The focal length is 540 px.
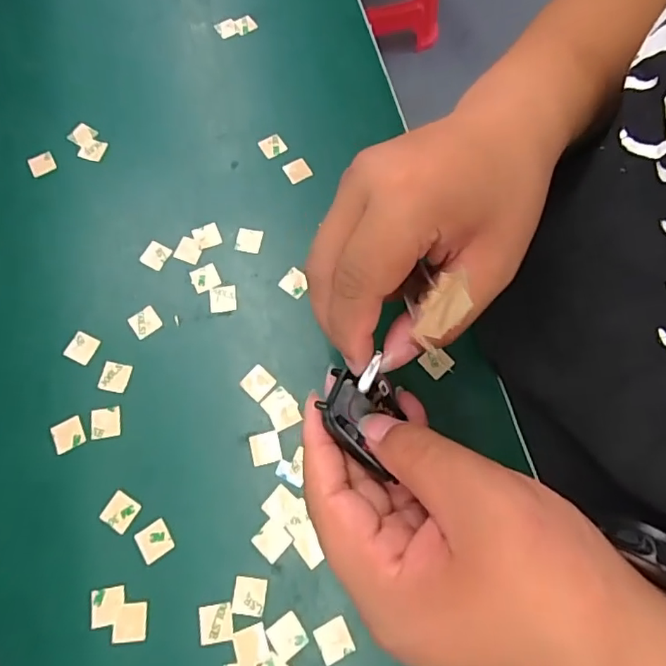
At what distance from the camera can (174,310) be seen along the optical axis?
31.6cm

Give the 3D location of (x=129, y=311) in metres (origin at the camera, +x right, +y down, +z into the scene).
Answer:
(-0.120, -0.015, 0.316)

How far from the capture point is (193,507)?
0.291 metres

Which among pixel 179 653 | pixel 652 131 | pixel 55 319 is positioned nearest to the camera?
pixel 652 131

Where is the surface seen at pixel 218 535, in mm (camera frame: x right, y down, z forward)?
(-58, 99, 287)

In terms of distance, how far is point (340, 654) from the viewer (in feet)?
0.904

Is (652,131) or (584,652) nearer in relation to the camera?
(584,652)

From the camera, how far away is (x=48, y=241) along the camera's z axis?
0.325 meters

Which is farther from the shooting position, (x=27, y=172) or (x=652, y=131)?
(x=27, y=172)

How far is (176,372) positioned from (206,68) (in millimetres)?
220

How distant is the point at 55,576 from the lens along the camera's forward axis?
0.920 feet

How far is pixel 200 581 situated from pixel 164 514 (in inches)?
1.42

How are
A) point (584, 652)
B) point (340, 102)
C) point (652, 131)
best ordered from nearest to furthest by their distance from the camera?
point (584, 652)
point (652, 131)
point (340, 102)

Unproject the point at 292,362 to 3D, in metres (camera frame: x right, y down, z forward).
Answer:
(-0.023, 0.015, 0.311)

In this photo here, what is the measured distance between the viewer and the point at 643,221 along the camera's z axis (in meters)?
0.241

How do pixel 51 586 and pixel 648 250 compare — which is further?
pixel 51 586

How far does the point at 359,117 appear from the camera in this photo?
1.157 ft

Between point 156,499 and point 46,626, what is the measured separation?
0.232ft

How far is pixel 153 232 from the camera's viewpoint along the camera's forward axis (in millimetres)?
326

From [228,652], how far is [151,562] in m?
0.054

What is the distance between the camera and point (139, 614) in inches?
10.90

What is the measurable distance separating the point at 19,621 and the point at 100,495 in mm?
62

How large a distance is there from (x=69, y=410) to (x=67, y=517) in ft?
0.176
